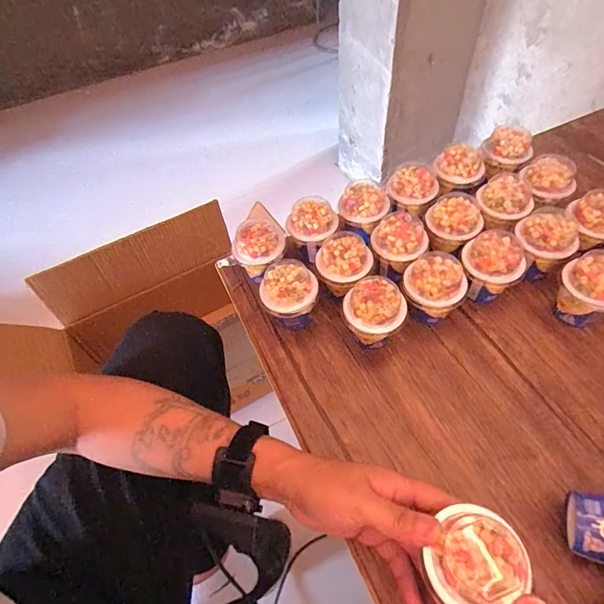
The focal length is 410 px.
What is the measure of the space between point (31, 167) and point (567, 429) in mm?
1769

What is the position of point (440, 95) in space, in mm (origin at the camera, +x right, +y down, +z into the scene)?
(365, -544, 1073)

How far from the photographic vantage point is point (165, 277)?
2.909 ft

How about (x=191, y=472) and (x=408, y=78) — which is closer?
(x=191, y=472)

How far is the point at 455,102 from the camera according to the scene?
3.655 ft

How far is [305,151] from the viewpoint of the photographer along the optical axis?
144.7cm

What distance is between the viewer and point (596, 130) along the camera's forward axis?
0.705 meters

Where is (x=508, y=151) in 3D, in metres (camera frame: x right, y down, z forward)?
(0.295, -0.216, 0.587)

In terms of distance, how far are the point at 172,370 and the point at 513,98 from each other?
1007 mm

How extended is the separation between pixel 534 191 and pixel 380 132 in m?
0.631

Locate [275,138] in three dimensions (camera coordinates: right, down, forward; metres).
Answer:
(-0.101, -0.612, 1.503)

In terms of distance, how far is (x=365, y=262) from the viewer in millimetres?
493

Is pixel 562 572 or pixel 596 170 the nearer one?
pixel 562 572

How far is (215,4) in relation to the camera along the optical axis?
196.0cm

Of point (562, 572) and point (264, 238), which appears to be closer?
point (562, 572)

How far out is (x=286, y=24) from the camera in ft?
6.270

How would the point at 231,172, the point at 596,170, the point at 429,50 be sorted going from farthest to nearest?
1. the point at 231,172
2. the point at 429,50
3. the point at 596,170

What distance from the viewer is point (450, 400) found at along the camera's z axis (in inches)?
18.08

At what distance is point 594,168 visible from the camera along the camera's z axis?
0.641 meters

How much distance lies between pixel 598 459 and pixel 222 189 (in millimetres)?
1267

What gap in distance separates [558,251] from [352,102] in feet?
2.955

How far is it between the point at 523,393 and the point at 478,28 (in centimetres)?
92.7

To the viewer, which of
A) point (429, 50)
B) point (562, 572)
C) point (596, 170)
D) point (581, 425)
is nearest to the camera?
point (562, 572)
